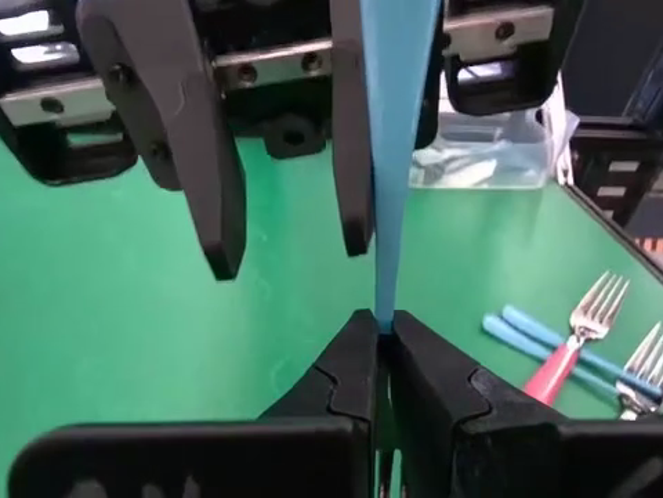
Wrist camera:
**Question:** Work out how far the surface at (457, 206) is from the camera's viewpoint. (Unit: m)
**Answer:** 0.472

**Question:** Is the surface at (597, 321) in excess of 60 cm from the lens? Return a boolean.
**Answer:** false

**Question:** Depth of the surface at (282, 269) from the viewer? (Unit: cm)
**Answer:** 36.5

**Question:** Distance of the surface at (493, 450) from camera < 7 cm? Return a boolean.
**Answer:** true

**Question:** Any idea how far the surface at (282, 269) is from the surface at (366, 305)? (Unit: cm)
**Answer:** 7.6

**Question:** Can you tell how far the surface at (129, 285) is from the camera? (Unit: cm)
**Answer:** 33.6

